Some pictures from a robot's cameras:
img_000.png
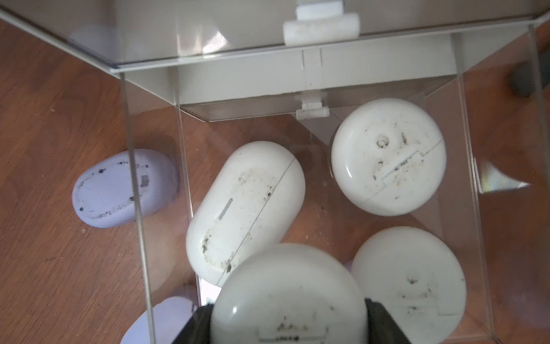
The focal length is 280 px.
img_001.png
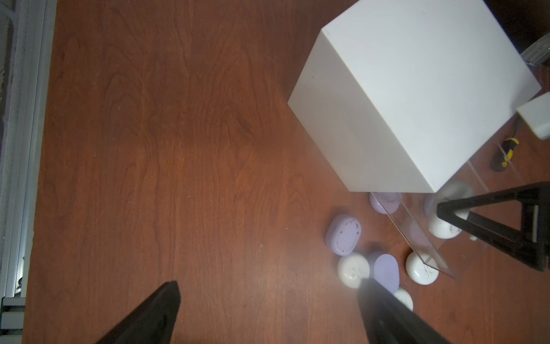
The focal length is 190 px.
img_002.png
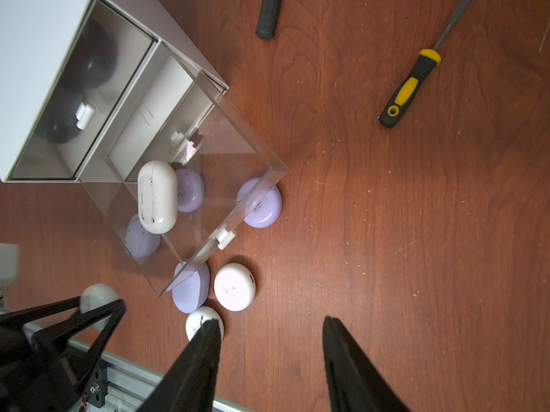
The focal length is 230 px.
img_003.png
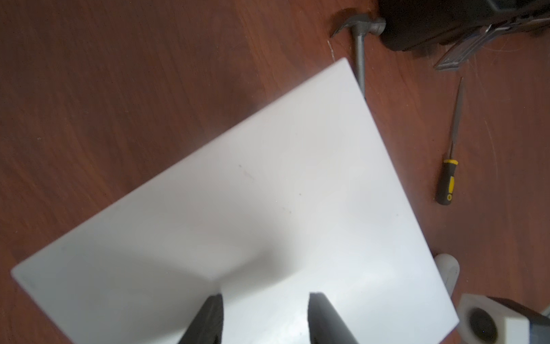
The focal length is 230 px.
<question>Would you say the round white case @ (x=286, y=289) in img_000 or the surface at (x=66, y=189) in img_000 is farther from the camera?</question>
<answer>the surface at (x=66, y=189) in img_000</answer>
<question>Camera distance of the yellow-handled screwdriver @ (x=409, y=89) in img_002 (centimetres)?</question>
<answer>18.8 cm</answer>
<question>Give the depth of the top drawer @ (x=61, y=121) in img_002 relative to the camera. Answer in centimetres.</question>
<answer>17.1 cm</answer>
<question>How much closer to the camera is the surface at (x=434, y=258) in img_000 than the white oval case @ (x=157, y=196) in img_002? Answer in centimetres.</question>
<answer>9.8 cm</answer>
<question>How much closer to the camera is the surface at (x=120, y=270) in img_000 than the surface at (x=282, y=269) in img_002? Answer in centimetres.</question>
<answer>5.0 cm</answer>
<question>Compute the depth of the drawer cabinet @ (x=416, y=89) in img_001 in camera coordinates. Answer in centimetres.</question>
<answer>17.1 cm</answer>
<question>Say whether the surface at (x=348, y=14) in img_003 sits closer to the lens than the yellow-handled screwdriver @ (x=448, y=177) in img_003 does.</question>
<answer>yes</answer>
